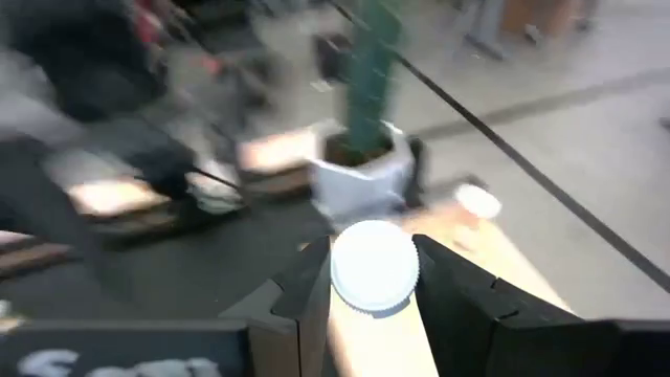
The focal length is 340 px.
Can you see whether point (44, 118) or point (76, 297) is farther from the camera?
Point (76, 297).
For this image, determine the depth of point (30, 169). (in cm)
15.8 centimeters.
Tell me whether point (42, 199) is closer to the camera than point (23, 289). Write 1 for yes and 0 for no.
1
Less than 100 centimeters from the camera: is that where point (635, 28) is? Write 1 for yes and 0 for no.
0
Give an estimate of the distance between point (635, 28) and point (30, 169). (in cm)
419.0 centimeters.
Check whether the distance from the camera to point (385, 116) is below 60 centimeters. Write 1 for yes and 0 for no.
1
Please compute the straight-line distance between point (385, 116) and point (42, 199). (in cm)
35.7 centimeters.
